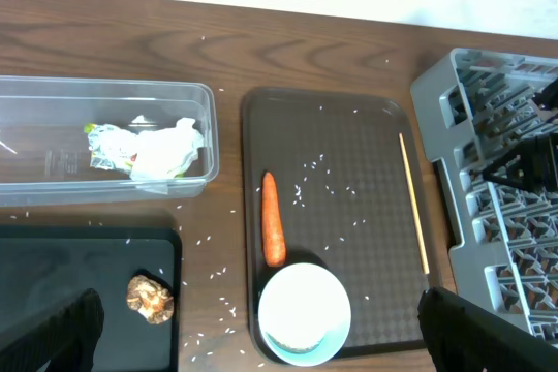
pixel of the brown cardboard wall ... Not visible.
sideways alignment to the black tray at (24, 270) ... Left 0.289m.
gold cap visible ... No.
